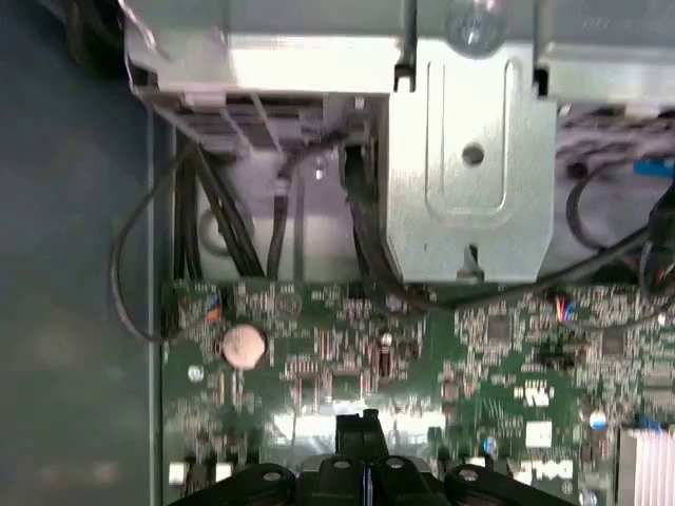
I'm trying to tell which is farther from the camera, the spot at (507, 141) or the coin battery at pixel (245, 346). The coin battery at pixel (245, 346)
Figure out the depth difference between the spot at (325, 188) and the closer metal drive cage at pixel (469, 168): 9.5 centimeters
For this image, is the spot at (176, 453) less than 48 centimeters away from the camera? Yep
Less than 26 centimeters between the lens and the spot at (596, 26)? Yep
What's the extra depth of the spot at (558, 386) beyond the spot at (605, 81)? 8.6 centimeters
